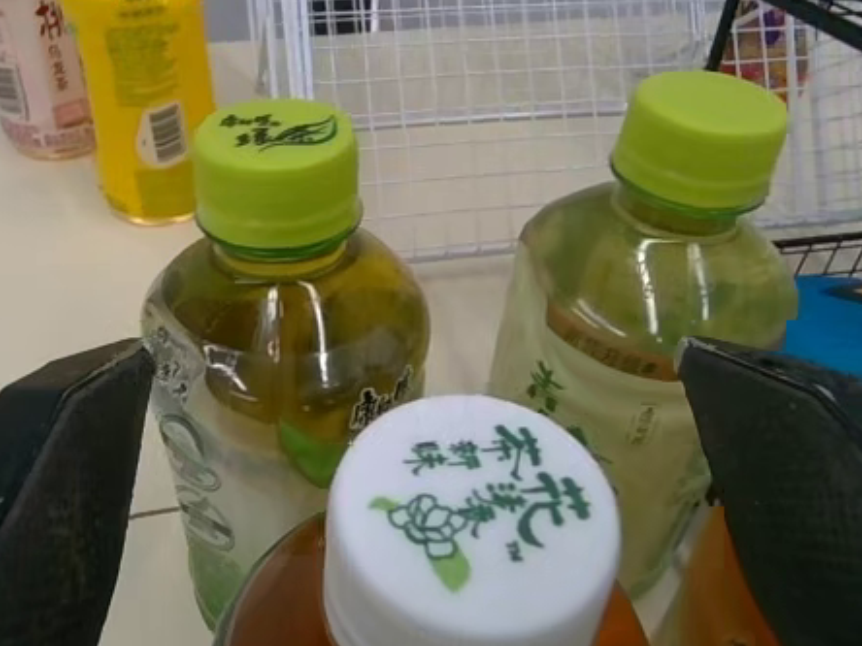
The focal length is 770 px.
Going left to right through the image, is the white cap at (470, 516) the first of the lime-green screw cap at (703, 134) and the white cap at (470, 516) you would count? Answer in JSON.
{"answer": "yes"}
To slide the lime-green screw cap at (703, 134) until it touches the white cap at (470, 516), which way, left or right, must the lime-green screw cap at (703, 134) be pushed as seen in the image? Answer in JSON.
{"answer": "left"}
Judging sizes from this photo as if everything were the same distance away, would you overestimate or underestimate the size of the white cap at (470, 516) relative to the lime-green screw cap at (703, 134)? Answer in JSON.
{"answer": "overestimate"}
